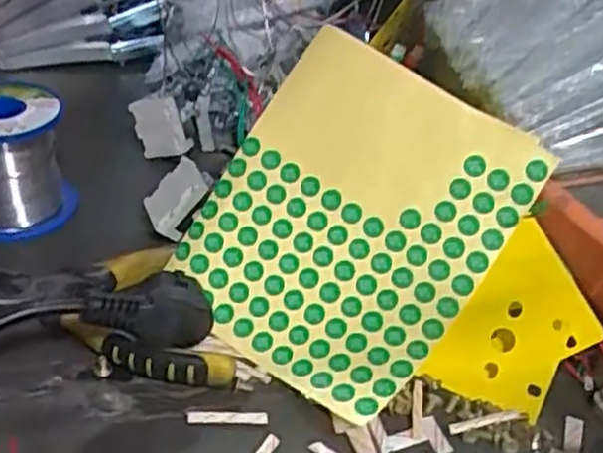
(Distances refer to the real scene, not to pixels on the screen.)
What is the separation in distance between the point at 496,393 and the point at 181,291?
0.474 ft

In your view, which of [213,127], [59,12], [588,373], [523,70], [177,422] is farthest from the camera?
[59,12]

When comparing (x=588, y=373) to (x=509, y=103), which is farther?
(x=509, y=103)

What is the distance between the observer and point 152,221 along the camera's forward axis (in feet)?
1.347

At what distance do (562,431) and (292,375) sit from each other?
11.7 centimetres

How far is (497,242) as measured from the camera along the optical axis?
342mm

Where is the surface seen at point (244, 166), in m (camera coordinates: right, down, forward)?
(-0.028, -0.030, 0.373)

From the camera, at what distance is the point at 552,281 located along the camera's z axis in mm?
330

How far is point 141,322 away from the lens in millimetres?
317

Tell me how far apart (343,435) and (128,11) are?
41.7cm

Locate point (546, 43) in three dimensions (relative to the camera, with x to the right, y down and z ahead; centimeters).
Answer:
(13.3, -9.9, 41.0)

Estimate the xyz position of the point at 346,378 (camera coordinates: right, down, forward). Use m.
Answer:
(0.019, 0.066, 0.325)

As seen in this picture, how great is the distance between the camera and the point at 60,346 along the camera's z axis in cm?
34.6

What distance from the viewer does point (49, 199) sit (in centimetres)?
42.5

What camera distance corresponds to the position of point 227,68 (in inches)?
19.44

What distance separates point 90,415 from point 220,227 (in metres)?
0.106

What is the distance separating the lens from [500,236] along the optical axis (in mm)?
341

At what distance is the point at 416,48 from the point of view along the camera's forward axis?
0.500 metres

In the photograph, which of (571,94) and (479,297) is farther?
(571,94)

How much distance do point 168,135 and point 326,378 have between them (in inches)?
8.57

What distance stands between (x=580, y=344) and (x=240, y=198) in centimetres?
16.9

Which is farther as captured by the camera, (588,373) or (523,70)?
(523,70)

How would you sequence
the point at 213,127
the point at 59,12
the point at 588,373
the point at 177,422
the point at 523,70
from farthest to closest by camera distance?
the point at 59,12 → the point at 213,127 → the point at 523,70 → the point at 588,373 → the point at 177,422
